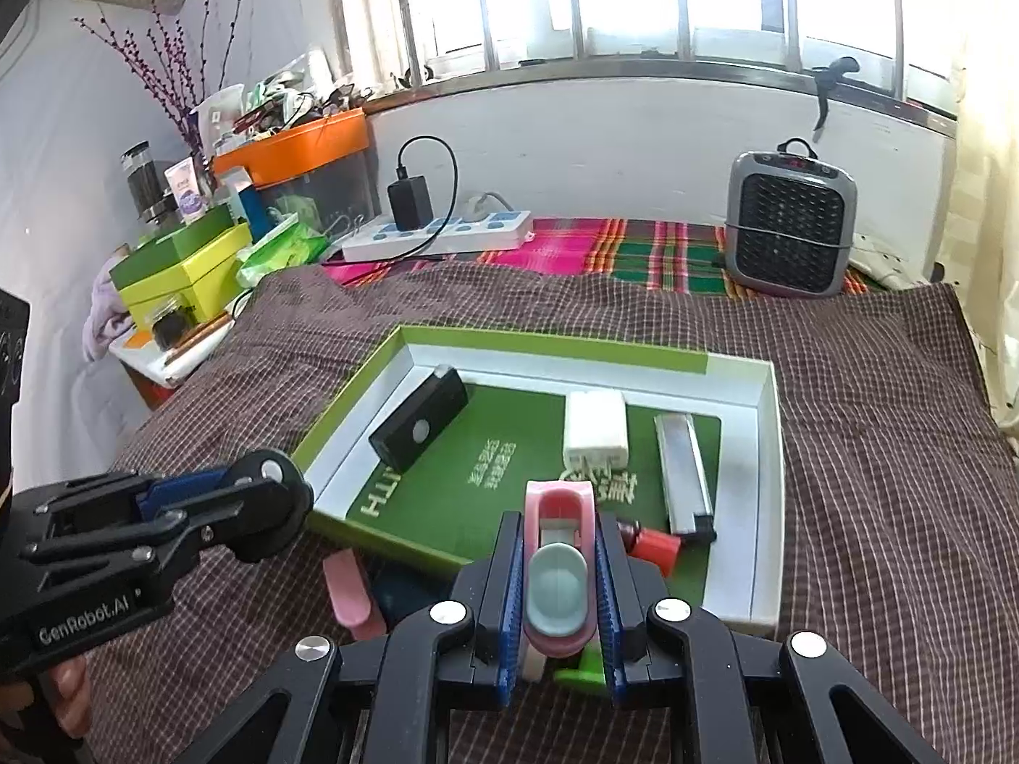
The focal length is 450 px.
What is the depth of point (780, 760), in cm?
5.2
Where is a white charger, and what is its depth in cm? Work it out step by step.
Pixel: (594, 428)
Endpoints: (591, 390), (597, 472)
Size in pixels = √((597 - 591)² + (472 - 390)²) = 82 px
True size ≈ 4.4 cm
Distance = focal length × true size / size in pixels = 450 × 4.4 / 82 = 24.1 cm
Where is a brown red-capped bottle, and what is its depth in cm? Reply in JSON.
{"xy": [651, 544], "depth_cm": 16.5}
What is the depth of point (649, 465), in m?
0.227
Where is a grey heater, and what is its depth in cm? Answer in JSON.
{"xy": [792, 232], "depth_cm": 31.9}
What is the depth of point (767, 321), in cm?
30.7
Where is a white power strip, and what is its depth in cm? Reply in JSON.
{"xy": [447, 238], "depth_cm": 49.0}
